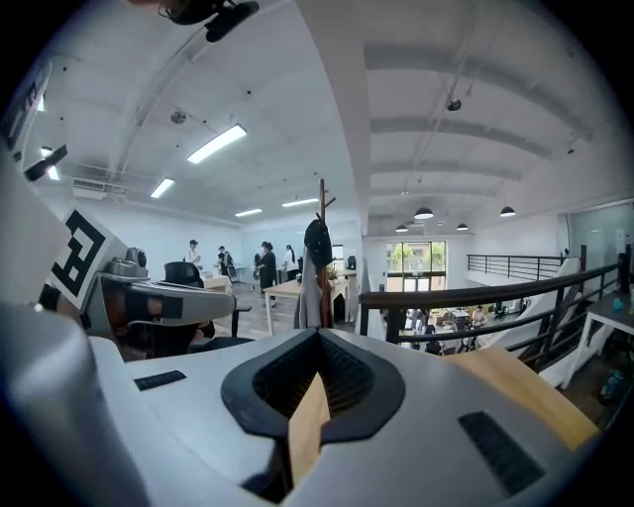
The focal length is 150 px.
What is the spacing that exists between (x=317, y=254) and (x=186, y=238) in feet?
17.131

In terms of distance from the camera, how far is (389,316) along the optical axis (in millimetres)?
637

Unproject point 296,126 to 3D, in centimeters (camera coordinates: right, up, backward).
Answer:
(-40.6, 235.1, -223.0)

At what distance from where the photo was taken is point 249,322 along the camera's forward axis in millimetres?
2462

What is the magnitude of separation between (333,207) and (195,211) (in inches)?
185.54

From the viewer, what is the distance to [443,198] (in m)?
4.417

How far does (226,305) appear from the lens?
0.136m

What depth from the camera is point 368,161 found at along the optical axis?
4.334 ft

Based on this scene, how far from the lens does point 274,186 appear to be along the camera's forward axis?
174.96 inches

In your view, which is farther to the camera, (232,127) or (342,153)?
(342,153)

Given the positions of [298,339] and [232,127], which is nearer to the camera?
[298,339]

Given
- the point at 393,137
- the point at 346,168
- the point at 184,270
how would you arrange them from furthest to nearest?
the point at 346,168, the point at 393,137, the point at 184,270

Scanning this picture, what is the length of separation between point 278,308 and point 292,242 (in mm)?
2354

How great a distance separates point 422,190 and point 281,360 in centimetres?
588.1

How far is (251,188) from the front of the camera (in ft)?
14.289

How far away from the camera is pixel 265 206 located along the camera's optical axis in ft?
16.637

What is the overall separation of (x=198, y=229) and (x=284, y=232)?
2989 mm

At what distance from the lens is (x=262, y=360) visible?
0.218 feet

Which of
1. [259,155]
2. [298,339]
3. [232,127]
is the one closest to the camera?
[298,339]

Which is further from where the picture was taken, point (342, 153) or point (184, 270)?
point (342, 153)

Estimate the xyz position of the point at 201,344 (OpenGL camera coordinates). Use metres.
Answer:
(-0.582, -0.448, -0.559)

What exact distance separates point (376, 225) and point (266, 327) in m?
5.707

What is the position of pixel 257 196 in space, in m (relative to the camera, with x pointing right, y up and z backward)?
(-2.225, 2.074, -4.955)
